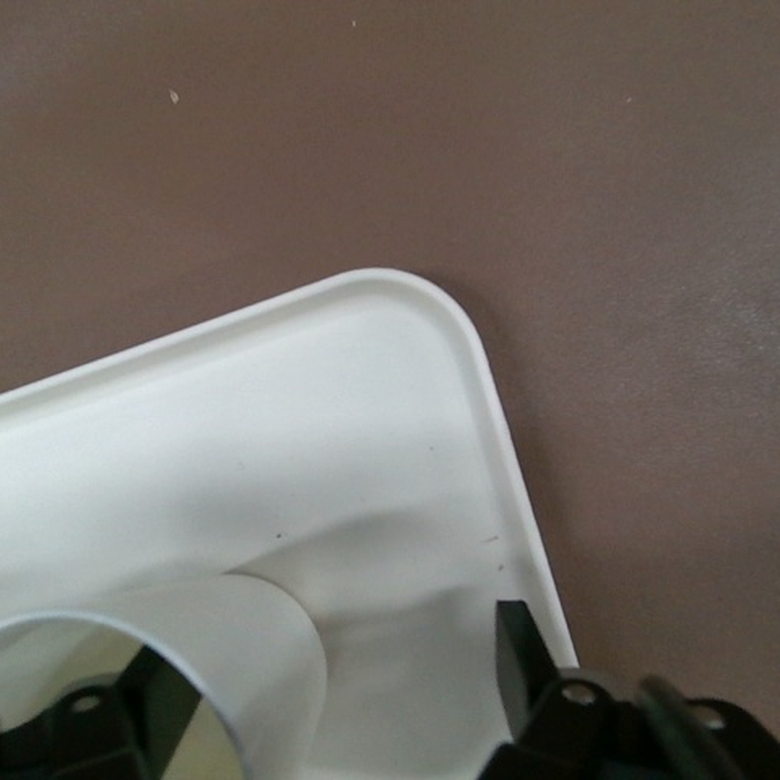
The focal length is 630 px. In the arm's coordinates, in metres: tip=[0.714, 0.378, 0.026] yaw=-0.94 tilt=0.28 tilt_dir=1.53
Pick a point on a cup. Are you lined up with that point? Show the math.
Cup: pixel (234, 634)
Spot straight below the gripper: (370, 596)
Gap right in the image ≈ -0.024 m
Gap up in the image ≈ 0.001 m
Image right, in the arm's axes = (cos(yaw), sin(yaw)) = (cos(-0.94), sin(-0.94)) = (0.590, -0.808)
Image up, in the arm's axes = (-sin(yaw), cos(yaw)) = (0.808, 0.590)
Move = gap right · image right + gap up · image up = -0.024 · (0.590, -0.808) + 0.001 · (0.808, 0.590) = (-0.013, 0.020) m
Goal = tip + move = (0.714, 0.378) + (-0.013, 0.020) = (0.701, 0.398) m
Length of the move = √((-0.013)² + 0.020²) = 0.024 m
Lined up (within 0.02 m)? 0.024 ≥ 0.02, so no
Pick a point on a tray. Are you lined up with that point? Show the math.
Tray: pixel (311, 439)
Spot straight below the gripper: (370, 596)
Gap right in the image ≈ -0.017 m
Gap up in the image ≈ 0.047 m
Image right, in the arm's axes = (cos(yaw), sin(yaw)) = (cos(-0.94), sin(-0.94)) = (0.590, -0.808)
Image up, in the arm's axes = (-sin(yaw), cos(yaw)) = (0.808, 0.590)
Move = gap right · image right + gap up · image up = -0.017 · (0.590, -0.808) + 0.047 · (0.808, 0.590) = (0.028, 0.041) m
Goal = tip + move = (0.714, 0.378) + (0.028, 0.041) = (0.742, 0.419) m
Length of the move = √(0.028² + 0.041²) = 0.050 m
Lined up (within 0.02 m)? 0.050 ≥ 0.02, so no
